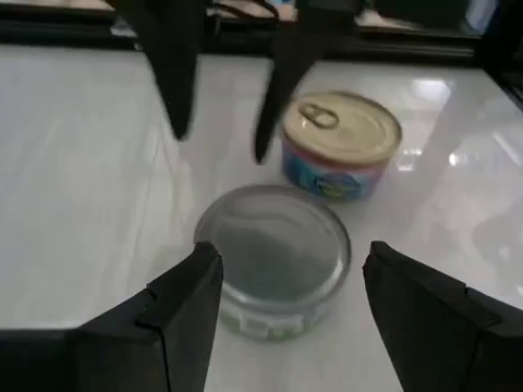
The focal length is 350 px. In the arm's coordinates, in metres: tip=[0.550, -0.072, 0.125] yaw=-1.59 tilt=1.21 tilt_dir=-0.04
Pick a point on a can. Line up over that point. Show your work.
Can: at (341, 131)
Going straight down, the gripper lands at: (269, 385)
Gap right in the image ≈ 0.048 m
Gap up in the image ≈ 0.146 m
Image right, in the arm's axes = (cos(yaw), sin(yaw)) = (cos(-1.59), sin(-1.59)) = (-0.019, -1.000)
Image up, in the arm's axes = (-sin(yaw), cos(yaw)) = (1.000, -0.019)
Move = gap right · image right + gap up · image up = 0.048 · (-0.019, -1.000) + 0.146 · (1.000, -0.019) = (0.145, -0.051) m
Goal = tip + move = (0.550, -0.072) + (0.145, -0.051) = (0.695, -0.123) m
Length of the move = √(0.145² + (-0.051)²) = 0.154 m
Already lined up (within 0.02 m)? 0.154 ≥ 0.02, so no
